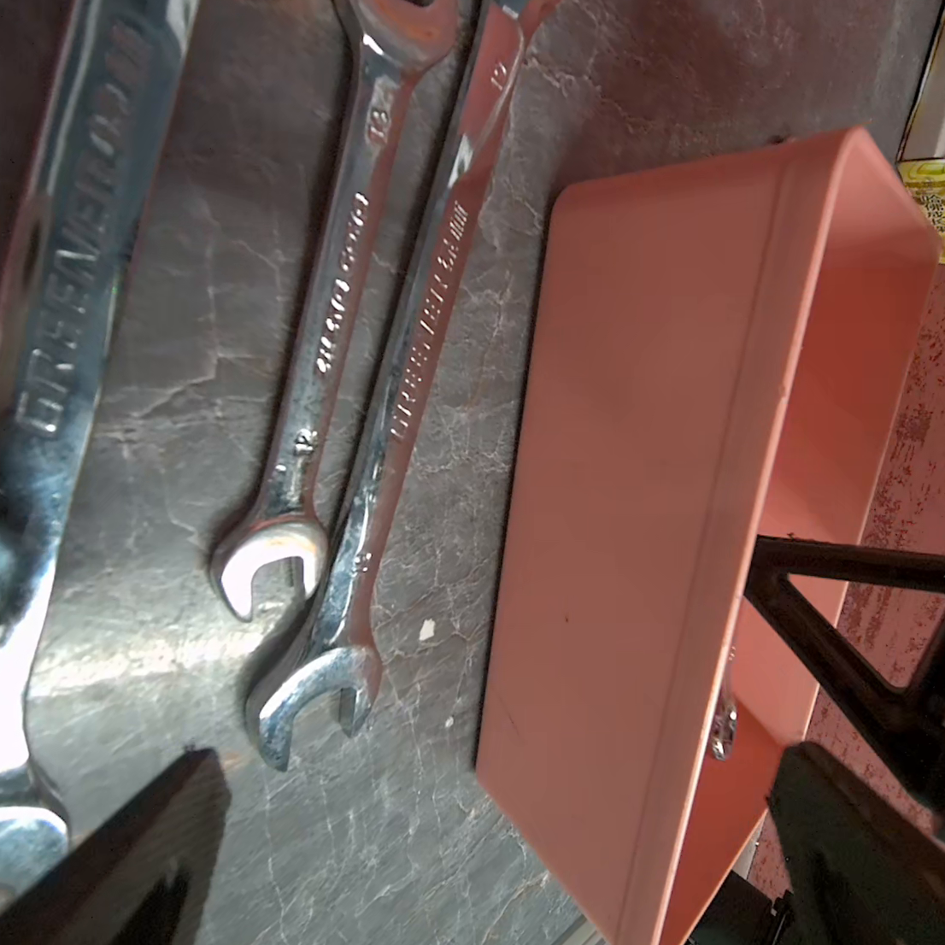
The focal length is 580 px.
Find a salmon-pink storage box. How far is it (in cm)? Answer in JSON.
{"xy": [737, 275], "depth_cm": 13.6}
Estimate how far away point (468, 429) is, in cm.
18.4
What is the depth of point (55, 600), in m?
0.112
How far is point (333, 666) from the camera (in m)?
0.157
